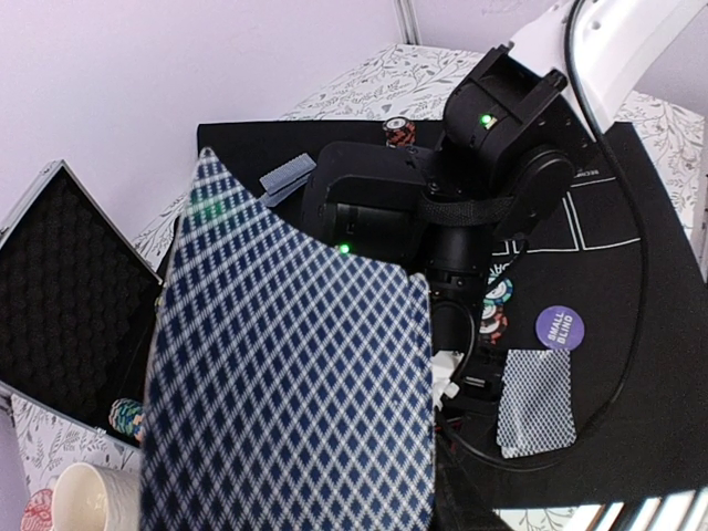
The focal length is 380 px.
**Question:** which one closer to camera, the spot at pixel <618, 423> or the spot at pixel <132, 378>?
**Answer:** spot at pixel <618, 423>

**Question:** If I'm looking through this camera, how far away is the spot at pixel <298, 93>? Report lengths in m.
**Answer:** 0.703

**Question:** Let me know the depth of the spot at pixel <637, 392>. Report lengths in m.
**Answer:** 0.237

**Question:** Range to the spot at pixel <505, 260>? Report lengths in m.
**Answer:** 0.362

**Question:** What's the z-distance of the spot at pixel <648, 235> from the camera? Report lengths in m.
**Answer:** 0.310

**Question:** depth from camera for the spot at pixel <426, 294>
Report lengths in m.
**Answer:** 0.096

